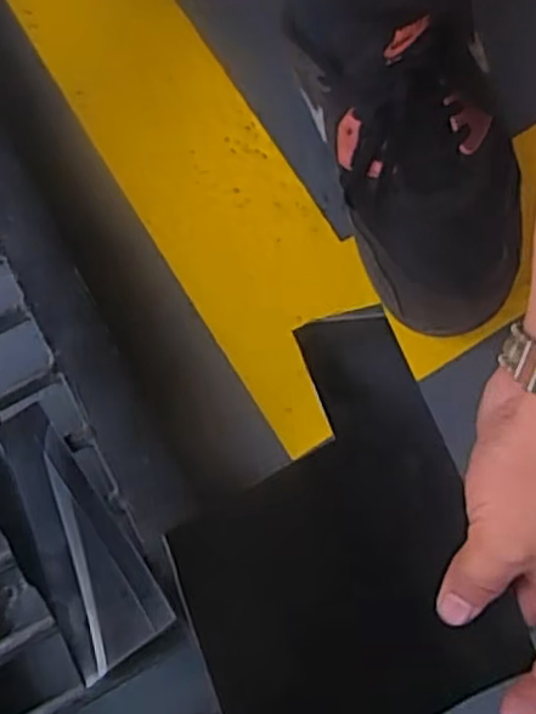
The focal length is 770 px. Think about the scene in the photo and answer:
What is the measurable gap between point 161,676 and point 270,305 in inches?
9.11

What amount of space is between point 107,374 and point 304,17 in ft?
0.762

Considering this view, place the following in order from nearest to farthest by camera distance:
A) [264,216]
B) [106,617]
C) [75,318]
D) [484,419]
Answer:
[484,419], [106,617], [75,318], [264,216]

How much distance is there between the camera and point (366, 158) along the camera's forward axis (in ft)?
1.450

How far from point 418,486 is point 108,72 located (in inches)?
14.43

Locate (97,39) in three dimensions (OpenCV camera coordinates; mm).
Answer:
(-122, -228, 544)

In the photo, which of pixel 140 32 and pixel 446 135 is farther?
pixel 140 32

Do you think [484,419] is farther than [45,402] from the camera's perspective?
No

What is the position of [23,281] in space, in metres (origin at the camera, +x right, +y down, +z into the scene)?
(-0.148, -0.046, 0.465)

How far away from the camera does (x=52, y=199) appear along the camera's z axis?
1.574 feet

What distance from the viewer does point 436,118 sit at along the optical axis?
44.2 centimetres

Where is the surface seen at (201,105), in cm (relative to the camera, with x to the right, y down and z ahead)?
(-4.7, -17.7, 53.4)

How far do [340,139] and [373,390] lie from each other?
17.4cm

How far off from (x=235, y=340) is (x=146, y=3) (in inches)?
10.22

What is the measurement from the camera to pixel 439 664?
0.354 meters

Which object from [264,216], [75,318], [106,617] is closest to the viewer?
[106,617]

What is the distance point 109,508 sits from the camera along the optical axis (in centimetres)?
43.5

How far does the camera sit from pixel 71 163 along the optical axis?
50.6 centimetres

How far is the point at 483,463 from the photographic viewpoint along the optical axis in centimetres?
31.9

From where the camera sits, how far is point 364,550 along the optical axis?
352mm

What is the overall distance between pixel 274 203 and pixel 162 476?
7.79 inches

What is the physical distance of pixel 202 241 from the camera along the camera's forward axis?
508 millimetres

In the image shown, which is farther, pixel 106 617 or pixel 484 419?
pixel 106 617
